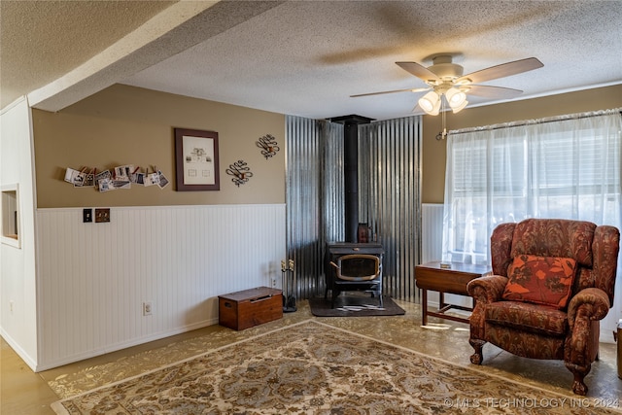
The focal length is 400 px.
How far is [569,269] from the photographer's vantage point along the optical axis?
121 inches

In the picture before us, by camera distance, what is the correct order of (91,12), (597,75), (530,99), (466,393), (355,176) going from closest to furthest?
(91,12), (466,393), (597,75), (530,99), (355,176)

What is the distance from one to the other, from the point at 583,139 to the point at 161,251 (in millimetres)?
4085

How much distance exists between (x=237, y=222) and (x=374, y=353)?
2022mm

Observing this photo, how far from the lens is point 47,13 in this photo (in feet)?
6.14

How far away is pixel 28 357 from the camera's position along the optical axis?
10.6 feet

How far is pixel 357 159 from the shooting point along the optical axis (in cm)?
513

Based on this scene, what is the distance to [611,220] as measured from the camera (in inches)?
143

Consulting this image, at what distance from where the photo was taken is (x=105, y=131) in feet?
11.2

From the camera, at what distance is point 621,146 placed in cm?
356

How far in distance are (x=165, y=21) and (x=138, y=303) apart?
2664 millimetres

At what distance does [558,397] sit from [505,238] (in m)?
1.36

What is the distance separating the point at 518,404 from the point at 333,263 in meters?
2.40

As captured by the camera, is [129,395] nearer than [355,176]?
Yes

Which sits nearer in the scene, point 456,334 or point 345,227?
point 456,334

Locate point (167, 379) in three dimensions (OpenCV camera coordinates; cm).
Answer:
(-103, 123, 289)

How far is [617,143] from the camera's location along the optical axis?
357 centimetres

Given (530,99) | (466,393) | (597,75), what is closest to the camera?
(466,393)

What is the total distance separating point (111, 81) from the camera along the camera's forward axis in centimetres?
254

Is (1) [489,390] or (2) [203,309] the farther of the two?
(2) [203,309]

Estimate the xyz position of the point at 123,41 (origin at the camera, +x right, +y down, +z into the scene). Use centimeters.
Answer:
(-99, -88, 214)

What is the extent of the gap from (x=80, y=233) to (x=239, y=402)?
6.26ft

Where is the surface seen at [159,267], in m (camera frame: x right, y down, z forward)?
(-1.43, 0.57, 3.80)
